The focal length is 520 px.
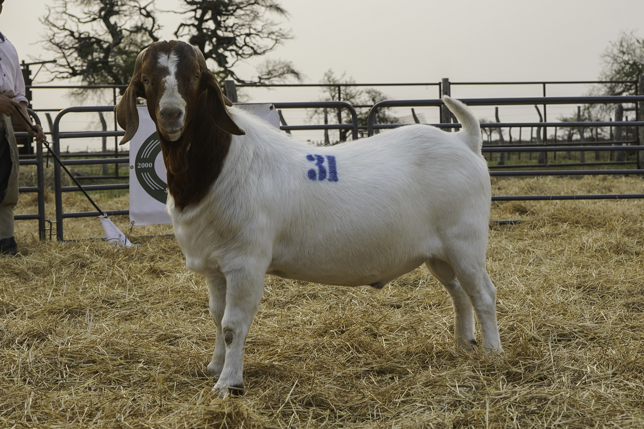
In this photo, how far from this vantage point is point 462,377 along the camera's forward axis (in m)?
2.29

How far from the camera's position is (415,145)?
103 inches

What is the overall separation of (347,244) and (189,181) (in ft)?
2.44

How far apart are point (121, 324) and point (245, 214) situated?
1.56 meters

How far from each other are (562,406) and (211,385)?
148 centimetres

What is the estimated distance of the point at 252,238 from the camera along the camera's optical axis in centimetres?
216

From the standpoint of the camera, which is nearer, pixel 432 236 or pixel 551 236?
pixel 432 236

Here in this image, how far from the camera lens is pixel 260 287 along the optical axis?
2199 mm

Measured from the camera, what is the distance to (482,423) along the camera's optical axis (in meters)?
1.91

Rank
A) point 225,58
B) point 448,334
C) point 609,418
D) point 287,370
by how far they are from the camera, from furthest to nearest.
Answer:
1. point 225,58
2. point 448,334
3. point 287,370
4. point 609,418

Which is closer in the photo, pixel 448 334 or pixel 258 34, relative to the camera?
pixel 448 334

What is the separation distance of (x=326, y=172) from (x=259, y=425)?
1121mm

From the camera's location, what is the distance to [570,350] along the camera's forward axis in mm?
2674

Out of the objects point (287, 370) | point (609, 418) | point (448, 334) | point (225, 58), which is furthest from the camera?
point (225, 58)

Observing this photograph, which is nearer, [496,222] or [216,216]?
[216,216]

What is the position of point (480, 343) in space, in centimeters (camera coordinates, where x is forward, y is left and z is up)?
(278, -85, -69)

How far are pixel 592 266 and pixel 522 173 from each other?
8.47ft

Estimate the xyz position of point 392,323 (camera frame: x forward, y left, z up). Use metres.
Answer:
(3.16, -0.43, -0.67)

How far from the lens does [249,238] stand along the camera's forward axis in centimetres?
216

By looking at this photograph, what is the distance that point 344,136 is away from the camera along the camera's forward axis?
688 centimetres

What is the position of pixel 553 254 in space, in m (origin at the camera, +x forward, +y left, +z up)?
(4.73, -2.11, -0.37)

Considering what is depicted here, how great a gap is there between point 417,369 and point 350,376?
1.06 ft

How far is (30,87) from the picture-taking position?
32.7 ft
